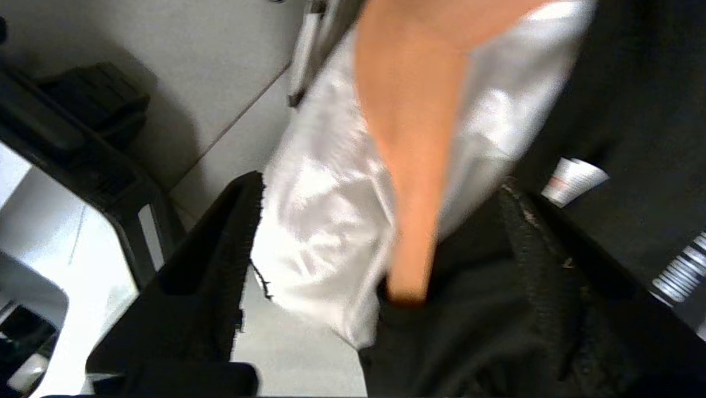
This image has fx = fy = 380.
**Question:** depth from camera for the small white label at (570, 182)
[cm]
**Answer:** About 16.8 cm

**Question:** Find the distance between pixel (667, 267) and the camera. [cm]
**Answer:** About 18.2 cm

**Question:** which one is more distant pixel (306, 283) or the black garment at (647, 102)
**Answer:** Pixel (306, 283)

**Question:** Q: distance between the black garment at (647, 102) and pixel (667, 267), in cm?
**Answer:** About 8.7 cm

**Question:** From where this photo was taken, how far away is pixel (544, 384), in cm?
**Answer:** About 21.6 cm

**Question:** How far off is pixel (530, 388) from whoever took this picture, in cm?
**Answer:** About 22.0 cm

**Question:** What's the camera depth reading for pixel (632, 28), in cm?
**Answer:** About 13.7 cm

